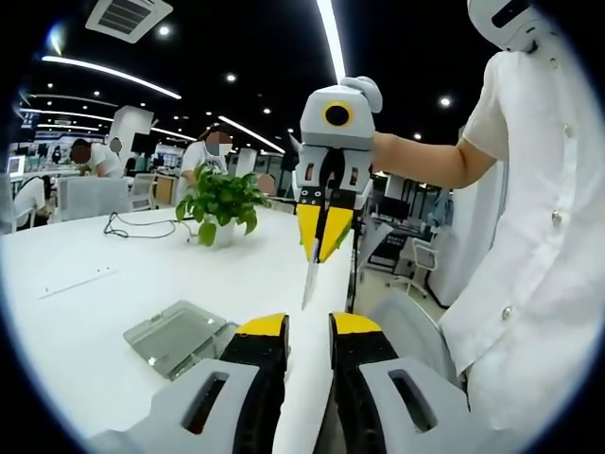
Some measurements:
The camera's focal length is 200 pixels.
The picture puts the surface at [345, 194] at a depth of 0.17 m.
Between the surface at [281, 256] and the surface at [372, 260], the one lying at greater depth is the surface at [372, 260].
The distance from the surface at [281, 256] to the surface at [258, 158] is 4.98 m.
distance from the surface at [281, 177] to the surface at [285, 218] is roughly 3.59 m
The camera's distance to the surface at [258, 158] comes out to 5.18 m.
